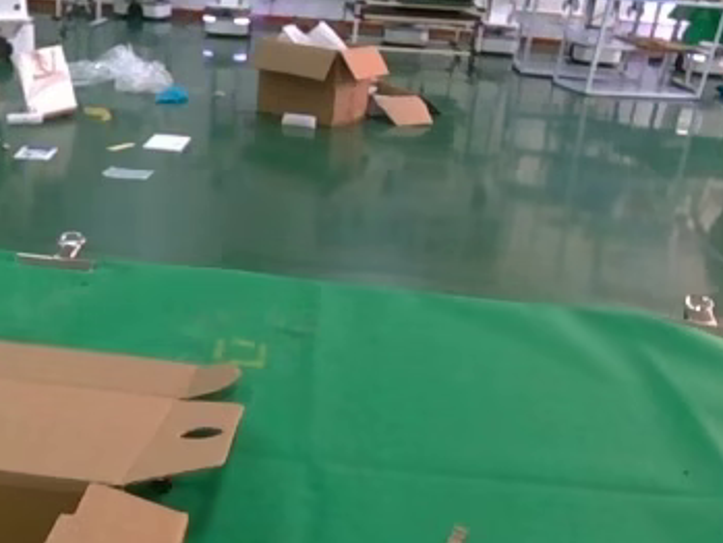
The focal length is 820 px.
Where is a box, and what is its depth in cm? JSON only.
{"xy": [311, 81], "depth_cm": 402.9}
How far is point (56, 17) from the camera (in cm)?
562.6
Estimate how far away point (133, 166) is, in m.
3.370
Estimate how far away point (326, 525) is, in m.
0.454
